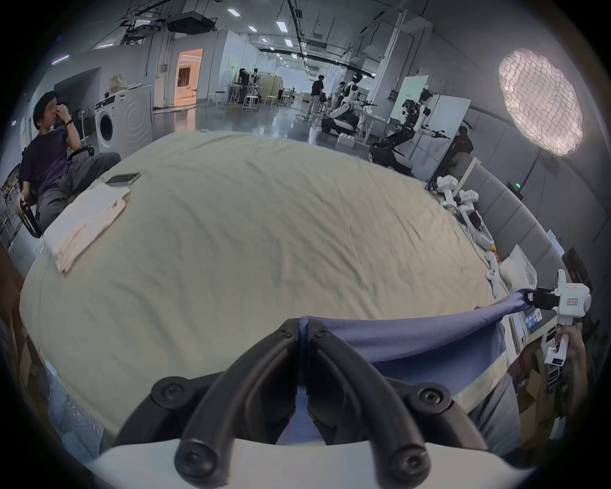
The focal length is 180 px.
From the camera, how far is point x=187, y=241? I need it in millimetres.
282 millimetres.
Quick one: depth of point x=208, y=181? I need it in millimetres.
422 millimetres, roughly.
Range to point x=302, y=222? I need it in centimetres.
Maybe 39.2 centimetres.
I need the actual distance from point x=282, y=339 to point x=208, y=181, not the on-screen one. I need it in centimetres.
Straight line: 47.5 centimetres.
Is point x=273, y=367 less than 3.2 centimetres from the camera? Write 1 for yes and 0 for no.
0
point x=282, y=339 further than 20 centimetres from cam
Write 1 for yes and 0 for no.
0
